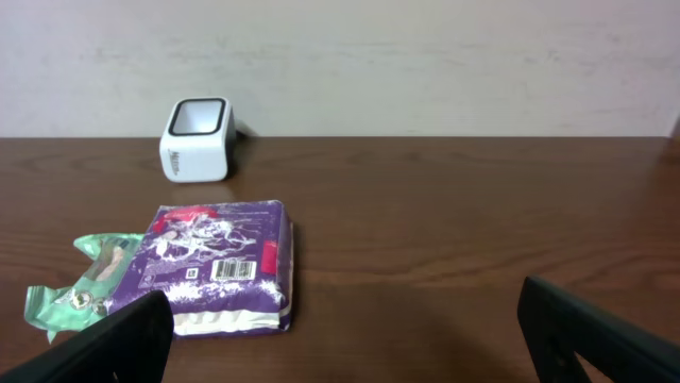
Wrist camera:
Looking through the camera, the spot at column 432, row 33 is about 20.4 inches away.
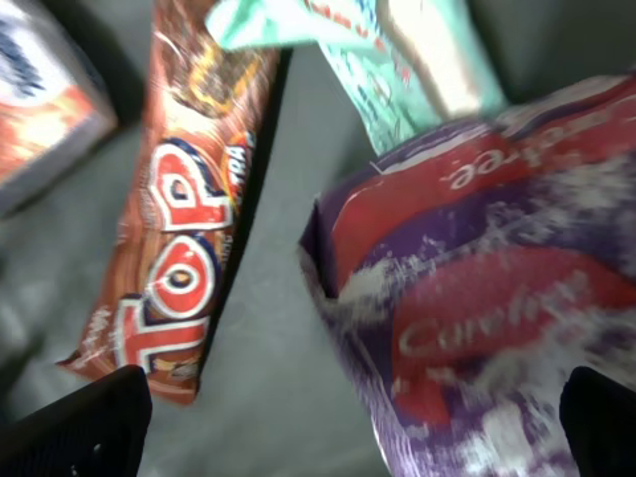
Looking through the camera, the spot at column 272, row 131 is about 6.7 inches away.
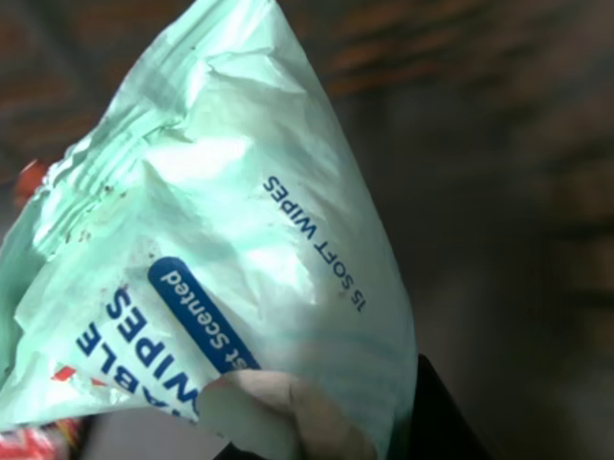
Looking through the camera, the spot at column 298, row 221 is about 3.1 inches away.
